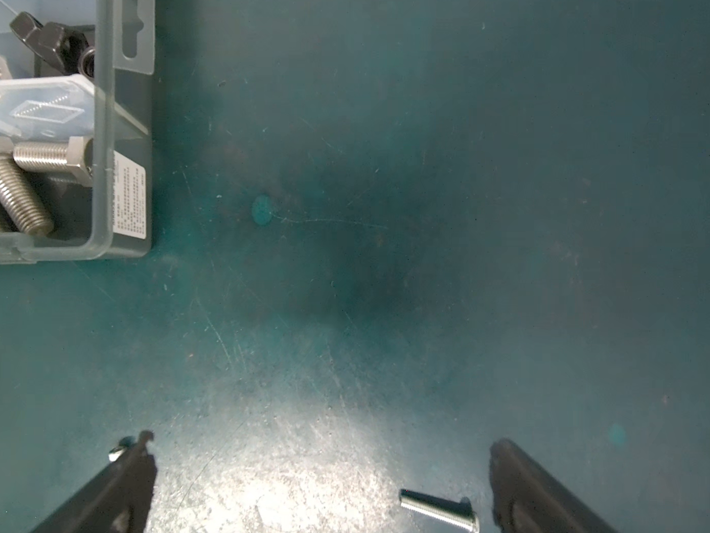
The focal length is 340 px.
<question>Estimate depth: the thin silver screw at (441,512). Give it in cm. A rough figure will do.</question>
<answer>18 cm</answer>
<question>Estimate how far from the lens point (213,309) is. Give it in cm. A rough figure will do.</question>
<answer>18 cm</answer>
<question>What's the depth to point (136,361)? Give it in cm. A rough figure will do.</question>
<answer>18 cm</answer>
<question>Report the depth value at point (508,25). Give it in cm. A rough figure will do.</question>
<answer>20 cm</answer>
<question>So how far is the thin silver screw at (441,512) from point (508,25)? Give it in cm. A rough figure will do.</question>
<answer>25 cm</answer>
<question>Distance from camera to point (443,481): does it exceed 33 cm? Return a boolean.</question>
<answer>false</answer>
